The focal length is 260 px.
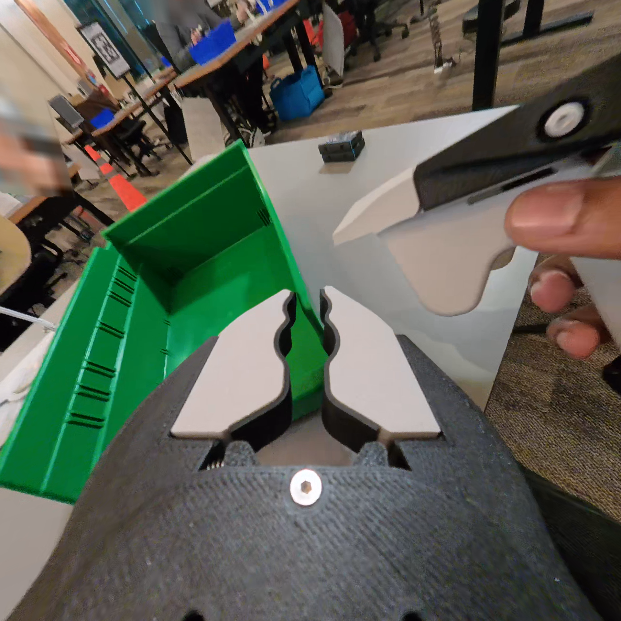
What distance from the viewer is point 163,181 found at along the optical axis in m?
3.383

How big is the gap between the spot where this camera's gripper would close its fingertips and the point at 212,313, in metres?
0.206

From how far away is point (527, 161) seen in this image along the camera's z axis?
7.0cm

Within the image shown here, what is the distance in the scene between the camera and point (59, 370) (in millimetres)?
204

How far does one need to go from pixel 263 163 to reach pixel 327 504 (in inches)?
22.35

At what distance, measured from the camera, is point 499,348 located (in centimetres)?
17.2

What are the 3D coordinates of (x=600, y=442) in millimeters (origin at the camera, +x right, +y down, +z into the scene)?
(684, 311, 615)

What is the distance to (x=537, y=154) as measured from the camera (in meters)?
0.066

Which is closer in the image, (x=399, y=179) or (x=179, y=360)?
(x=399, y=179)

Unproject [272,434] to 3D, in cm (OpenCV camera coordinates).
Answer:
(-1.1, 3.5, 7.3)

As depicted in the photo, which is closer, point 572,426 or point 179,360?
point 179,360

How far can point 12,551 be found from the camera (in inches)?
9.63

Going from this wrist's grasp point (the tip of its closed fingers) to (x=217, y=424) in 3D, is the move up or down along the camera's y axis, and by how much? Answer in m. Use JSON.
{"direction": "down", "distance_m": 0.038}

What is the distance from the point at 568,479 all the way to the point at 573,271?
2.623 ft

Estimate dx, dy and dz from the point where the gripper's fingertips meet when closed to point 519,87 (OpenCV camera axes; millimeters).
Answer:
(1159, -1222, 1297)

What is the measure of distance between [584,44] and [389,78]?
125.7cm

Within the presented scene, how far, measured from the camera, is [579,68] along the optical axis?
4.363 feet

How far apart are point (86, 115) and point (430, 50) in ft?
14.265

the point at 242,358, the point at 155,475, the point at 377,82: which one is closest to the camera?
the point at 155,475

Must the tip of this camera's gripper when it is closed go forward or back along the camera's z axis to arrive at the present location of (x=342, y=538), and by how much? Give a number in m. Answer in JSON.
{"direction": "back", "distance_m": 0.100}

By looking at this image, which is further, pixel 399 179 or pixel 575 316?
pixel 575 316

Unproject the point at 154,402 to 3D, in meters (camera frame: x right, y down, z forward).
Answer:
(-0.043, 0.025, 0.071)

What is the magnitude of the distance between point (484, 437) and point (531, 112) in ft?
0.255

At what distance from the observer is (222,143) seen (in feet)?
7.697

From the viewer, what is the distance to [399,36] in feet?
8.854

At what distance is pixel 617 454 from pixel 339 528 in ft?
3.058

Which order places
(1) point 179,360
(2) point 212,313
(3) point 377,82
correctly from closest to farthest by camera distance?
(1) point 179,360 < (2) point 212,313 < (3) point 377,82
